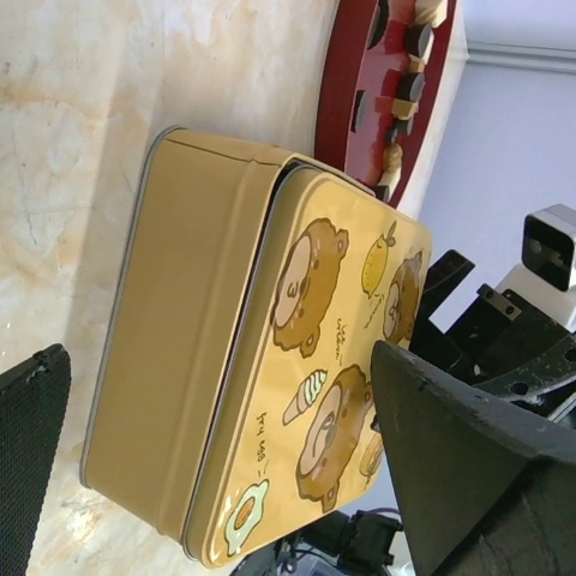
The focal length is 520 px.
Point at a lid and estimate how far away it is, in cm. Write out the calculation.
Pixel: (341, 264)
Endpoints: (270, 541), (362, 190)
Size in the image = √((362 - 270)² + (541 - 190)²) = 363 px
Actual size ≈ 18.0 cm
Distance = focal length · actual size / size in the image = 520 · 18.0 / 363 = 25.8 cm
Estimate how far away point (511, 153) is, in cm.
87.5
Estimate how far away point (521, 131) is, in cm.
86.8
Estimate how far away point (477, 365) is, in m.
0.340
